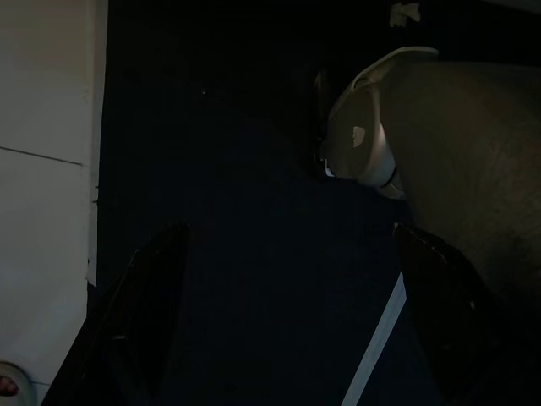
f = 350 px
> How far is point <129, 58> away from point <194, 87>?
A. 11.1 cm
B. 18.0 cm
A.
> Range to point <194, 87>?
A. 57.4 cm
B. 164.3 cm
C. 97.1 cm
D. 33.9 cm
A.
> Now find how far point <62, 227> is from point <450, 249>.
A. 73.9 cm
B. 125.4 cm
A.
